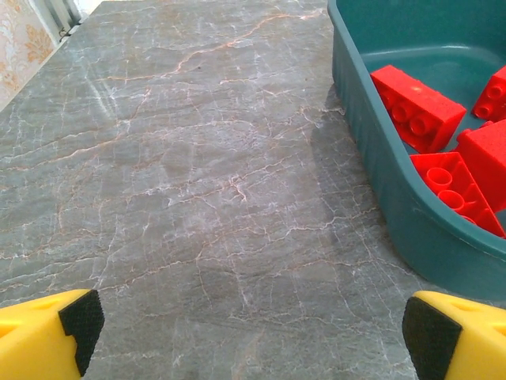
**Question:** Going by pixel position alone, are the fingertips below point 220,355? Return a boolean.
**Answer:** False

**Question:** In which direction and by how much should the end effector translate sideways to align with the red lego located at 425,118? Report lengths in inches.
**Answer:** Right by 4.3 in

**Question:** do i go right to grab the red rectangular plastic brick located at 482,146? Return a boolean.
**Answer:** True

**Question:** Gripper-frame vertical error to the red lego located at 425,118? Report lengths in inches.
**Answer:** Up by 1.1 in

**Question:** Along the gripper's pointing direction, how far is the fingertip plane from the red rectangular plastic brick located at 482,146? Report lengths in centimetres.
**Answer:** Approx. 9.4 cm

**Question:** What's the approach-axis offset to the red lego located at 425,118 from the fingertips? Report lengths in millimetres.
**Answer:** Approx. 127 mm

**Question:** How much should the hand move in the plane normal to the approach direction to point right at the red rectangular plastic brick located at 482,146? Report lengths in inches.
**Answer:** Right by 4.9 in and up by 0.8 in

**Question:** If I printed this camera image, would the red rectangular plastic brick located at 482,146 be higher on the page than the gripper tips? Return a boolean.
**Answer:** True

